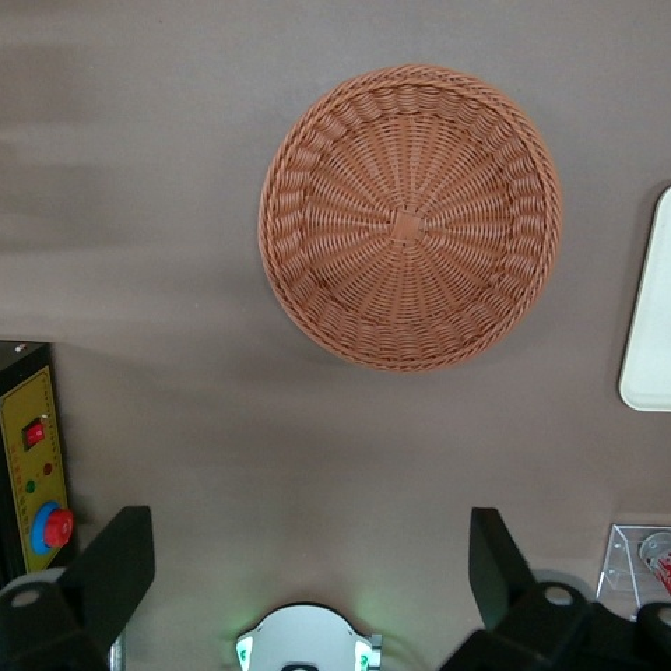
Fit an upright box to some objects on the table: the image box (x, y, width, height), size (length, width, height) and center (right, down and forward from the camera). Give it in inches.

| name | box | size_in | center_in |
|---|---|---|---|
| round wicker basket | [259, 66, 303, 306] | [11.2, 11.2, 2.3] | [2.9, -4.2, 21.7] |

